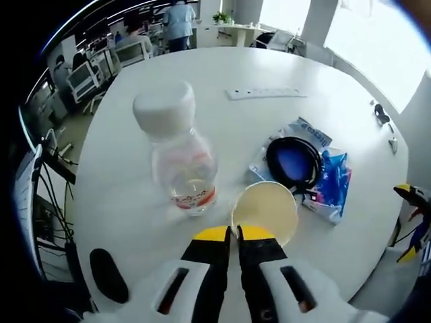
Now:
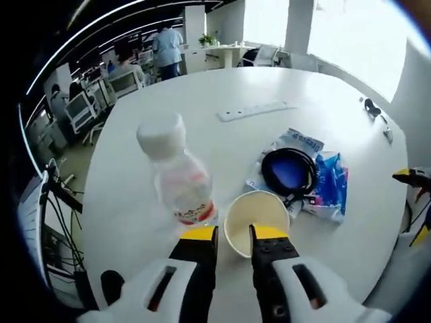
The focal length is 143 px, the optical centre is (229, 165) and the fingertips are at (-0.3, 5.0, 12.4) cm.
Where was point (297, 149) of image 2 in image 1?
[304, 140]
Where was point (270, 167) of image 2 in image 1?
[275, 154]
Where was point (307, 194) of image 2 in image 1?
[309, 189]
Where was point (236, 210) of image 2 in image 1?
[244, 200]
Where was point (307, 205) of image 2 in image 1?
[308, 200]
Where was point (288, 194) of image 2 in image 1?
[291, 185]
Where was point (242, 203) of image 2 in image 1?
[252, 193]
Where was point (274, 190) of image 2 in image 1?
[277, 179]
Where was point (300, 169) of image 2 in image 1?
[306, 162]
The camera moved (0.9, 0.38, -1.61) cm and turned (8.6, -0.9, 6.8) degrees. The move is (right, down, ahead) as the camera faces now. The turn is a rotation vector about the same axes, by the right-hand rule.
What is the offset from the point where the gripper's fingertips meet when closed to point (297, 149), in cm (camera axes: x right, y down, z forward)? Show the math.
In image 1: (304, 140)
Lens distortion: too large to triangulate
Depth ~ 27.4 cm
Right of the camera ~ 14.2 cm
Down from the camera ~ -3.2 cm
Offset = (right, down, depth) - fingertips = (14.2, -3.2, 27.4) - (-0.3, 5.0, 12.4) = (14.5, -8.2, 15.0) cm
Between the fingers? no
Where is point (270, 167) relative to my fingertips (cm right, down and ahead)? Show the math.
In image 1: (275, 154)
Lens distortion: small
Corrected for the turn = (275, 154) rotated by (-8.6, 0.9, -6.8) degrees = (277, 170)
Shift in x = 277 - 270 = 7 px, too small to triangulate
Depth ~ 26.3 cm
Right of the camera ~ 7.7 cm
Down from the camera ~ 0.4 cm
Offset = (right, down, depth) - fingertips = (7.7, 0.4, 26.3) - (-0.3, 5.0, 12.4) = (8.0, -4.6, 13.9) cm
Between the fingers? no
